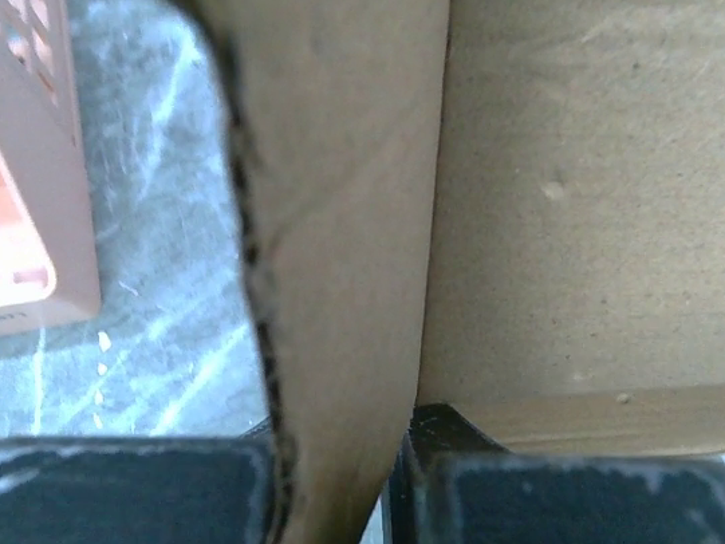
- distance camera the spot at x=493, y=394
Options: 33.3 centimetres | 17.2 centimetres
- 17.2 centimetres
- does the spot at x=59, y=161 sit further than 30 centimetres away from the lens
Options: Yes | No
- No
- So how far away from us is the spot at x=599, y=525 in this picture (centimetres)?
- 3.2 centimetres
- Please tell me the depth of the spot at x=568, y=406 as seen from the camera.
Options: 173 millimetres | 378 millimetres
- 173 millimetres
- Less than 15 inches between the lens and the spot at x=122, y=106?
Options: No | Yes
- Yes
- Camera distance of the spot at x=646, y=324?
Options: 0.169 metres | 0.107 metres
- 0.169 metres
